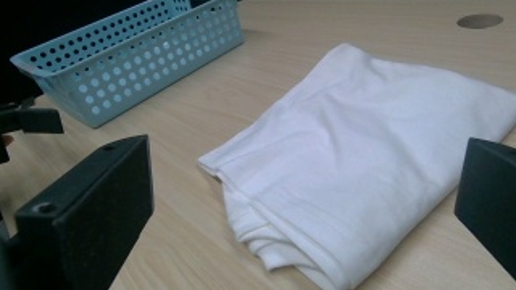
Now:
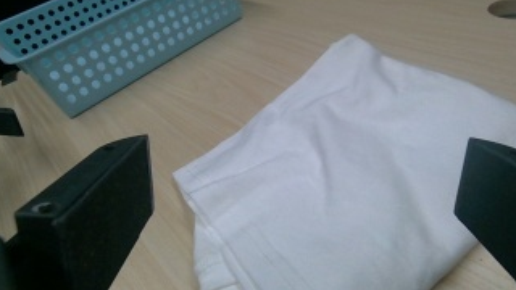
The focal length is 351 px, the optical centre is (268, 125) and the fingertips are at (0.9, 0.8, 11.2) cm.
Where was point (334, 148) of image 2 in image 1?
[339, 123]
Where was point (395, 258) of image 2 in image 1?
[398, 190]
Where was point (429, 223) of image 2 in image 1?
[422, 167]
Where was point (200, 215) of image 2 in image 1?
[228, 183]
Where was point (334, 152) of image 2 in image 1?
[339, 125]
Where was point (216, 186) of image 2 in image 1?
[241, 159]
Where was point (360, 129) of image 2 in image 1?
[359, 109]
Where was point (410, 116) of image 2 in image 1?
[400, 97]
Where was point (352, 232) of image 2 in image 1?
[360, 177]
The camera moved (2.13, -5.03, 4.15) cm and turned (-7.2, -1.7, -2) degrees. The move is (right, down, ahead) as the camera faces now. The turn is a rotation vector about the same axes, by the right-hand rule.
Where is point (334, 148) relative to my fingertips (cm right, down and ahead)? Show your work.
Same point in image 1: (339, 123)
Lens distortion: small
With the camera's turn undone = (339, 123) rotated by (7.2, 1.7, 2) degrees = (351, 81)
Disparity in y = 81 - 148 = -67 px
Pixels from centre = 81 - 125 = -44 px
Depth = (focal length × move down - pixels from centre × move ahead) / disparity = (351 × (-5.03) - (-44) × 4.15) / (-67) = (-1765.53 - (-182.6)) / (-67) = -1582.93 / (-67) = 23.6 cm
Right of the camera = (x - centre x) × depth / focal length = (334 - 268) × 23.6 / 351 = 4.4 cm
Down from the camera = (y - centre y) × depth / focal length = (148 - 125) × 23.6 / 351 = 1.5 cm
From the fingertips = (right, down, depth) - fingertips = (4.4, 1.5, 23.6) - (0.9, 0.8, 11.2) = (3.5, 0.7, 12.4) cm
Between the fingers? no
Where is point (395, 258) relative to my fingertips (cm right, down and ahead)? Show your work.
Same point in image 1: (398, 190)
Lens distortion: small
With the camera's turn undone = (398, 190) rotated by (7.2, 1.7, 2) degrees = (406, 150)
Disparity in y = 150 - 258 = -108 px
Pixels from centre = 150 - 125 = 25 px
Depth = (focal length × move down - pixels from centre × move ahead) / disparity = (351 × (-5.03) - 25 × 4.15) / (-108) = (-1765.53 - 103.75) / (-108) = -1869.28 / (-108) = 17.3 cm
Right of the camera = (x - centre x) × depth / focal length = (395 - 268) × 17.3 / 351 = 6.3 cm
Down from the camera = (y - centre y) × depth / focal length = (258 - 125) × 17.3 / 351 = 6.6 cm
From the fingertips = (right, down, depth) - fingertips = (6.3, 6.6, 17.3) - (0.9, 0.8, 11.2) = (5.4, 5.8, 6.1) cm
Between the fingers? no
